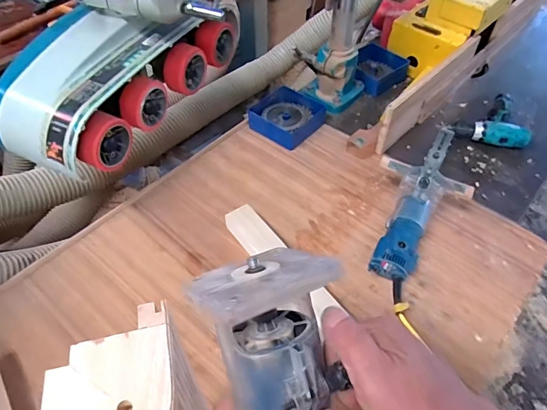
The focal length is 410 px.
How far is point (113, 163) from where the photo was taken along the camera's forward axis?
0.823m

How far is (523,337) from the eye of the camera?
150.5cm

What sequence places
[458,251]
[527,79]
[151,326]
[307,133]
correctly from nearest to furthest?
[151,326]
[458,251]
[307,133]
[527,79]

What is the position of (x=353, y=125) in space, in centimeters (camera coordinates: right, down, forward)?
(20.5, -20.3, 106.2)

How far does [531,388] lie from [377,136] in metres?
1.080

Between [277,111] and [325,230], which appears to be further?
[277,111]

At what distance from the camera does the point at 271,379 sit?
0.269 metres

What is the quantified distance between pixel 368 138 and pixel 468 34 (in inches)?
15.45

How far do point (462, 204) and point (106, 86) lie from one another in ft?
2.505

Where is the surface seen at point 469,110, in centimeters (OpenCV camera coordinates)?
(54.0, -26.2, 114.4)

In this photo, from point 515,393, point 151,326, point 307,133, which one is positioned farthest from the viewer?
point 515,393

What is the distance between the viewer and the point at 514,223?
2.829 feet

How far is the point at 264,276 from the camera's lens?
271mm

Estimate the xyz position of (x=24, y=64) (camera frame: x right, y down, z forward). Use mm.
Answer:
(-487, -276, 811)

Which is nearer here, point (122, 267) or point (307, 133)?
point (122, 267)

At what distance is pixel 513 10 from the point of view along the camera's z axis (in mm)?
1160

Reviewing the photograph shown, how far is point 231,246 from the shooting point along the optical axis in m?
0.829

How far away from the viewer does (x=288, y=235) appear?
860 millimetres

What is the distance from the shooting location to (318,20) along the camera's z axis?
139.5cm

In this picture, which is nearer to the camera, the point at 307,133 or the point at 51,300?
the point at 51,300

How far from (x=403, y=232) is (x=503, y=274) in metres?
0.218

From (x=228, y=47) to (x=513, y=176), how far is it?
0.750 m

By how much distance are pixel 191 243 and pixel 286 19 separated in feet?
6.616
